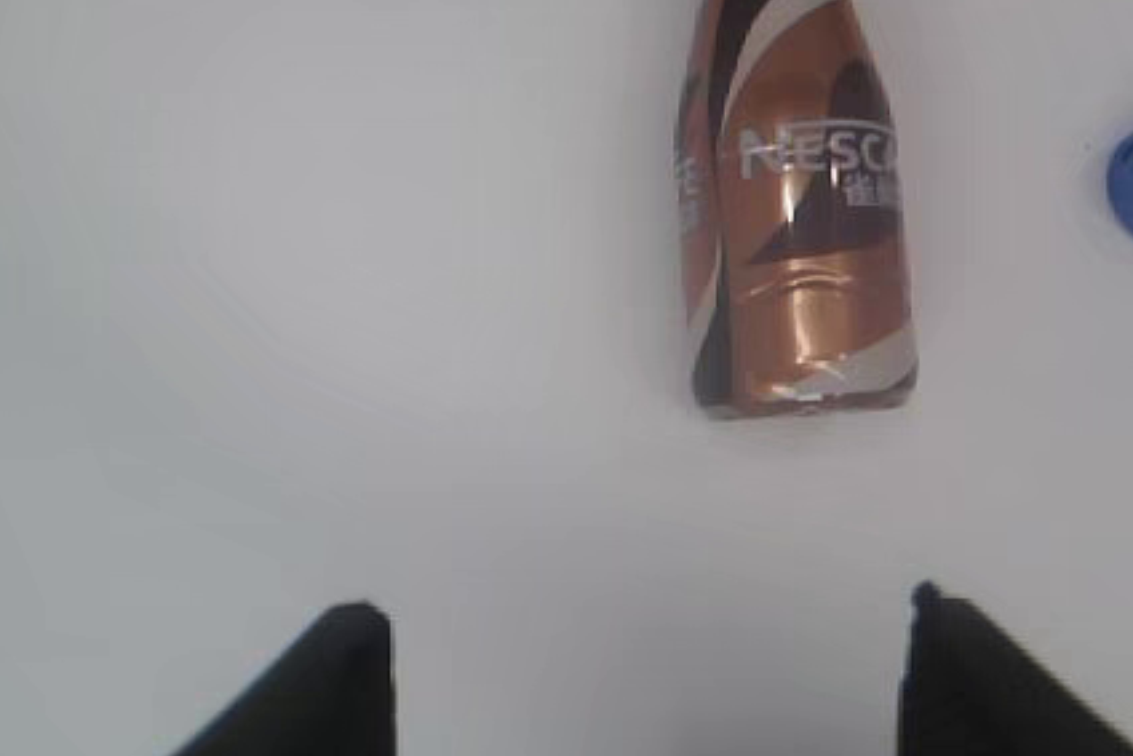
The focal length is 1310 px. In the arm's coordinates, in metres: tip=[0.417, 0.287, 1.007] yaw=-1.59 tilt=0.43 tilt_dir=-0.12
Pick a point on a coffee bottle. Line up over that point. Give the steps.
Coffee bottle: at (786, 137)
Going straight down, the gripper lands at: (595, 512)
Offset right in the picture ≈ 0.044 m
Offset up in the picture ≈ 0.093 m
Picture right, in the arm's axes = (cos(yaw), sin(yaw)) = (cos(-1.59), sin(-1.59)) = (-0.019, -1.000)
Picture up, in the arm's axes = (-sin(yaw), cos(yaw)) = (1.000, -0.019)
Move = offset right × picture right + offset up × picture up = 0.044 × (-0.019, -1.000) + 0.093 × (1.000, -0.019) = (0.092, -0.046) m
Goal = tip + move = (0.417, 0.287) + (0.092, -0.046) = (0.509, 0.241) m
Distance to move = √(0.092² + (-0.046)²) = 0.103 m
Lined up already (within 0.02 m)? 0.103 ≥ 0.02, so no
